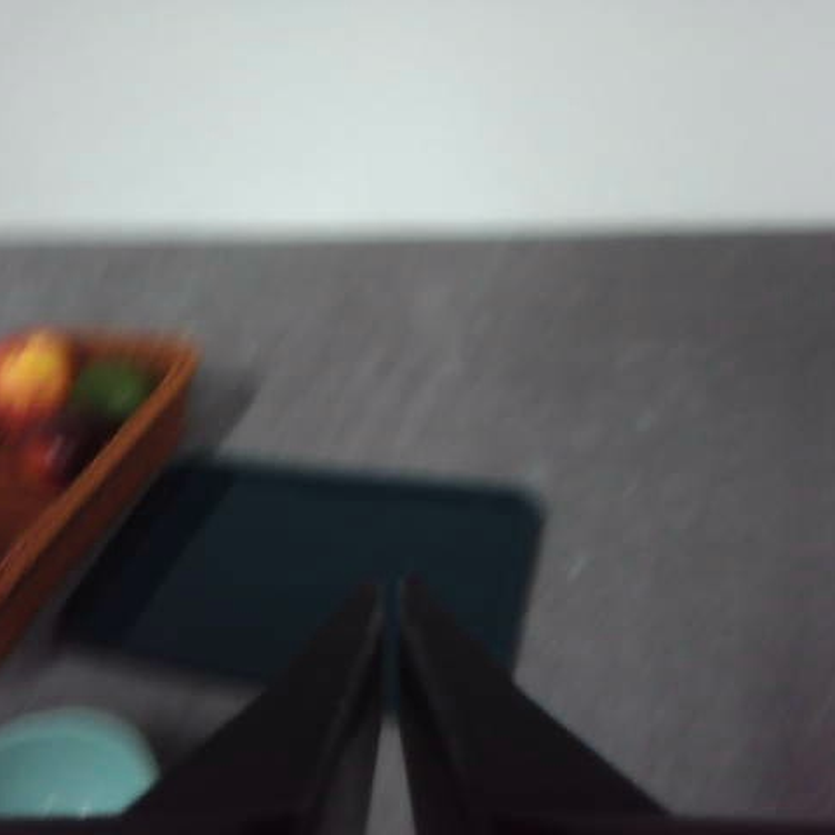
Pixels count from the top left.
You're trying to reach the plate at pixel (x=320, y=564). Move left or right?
left
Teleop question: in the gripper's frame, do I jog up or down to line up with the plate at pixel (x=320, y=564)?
down
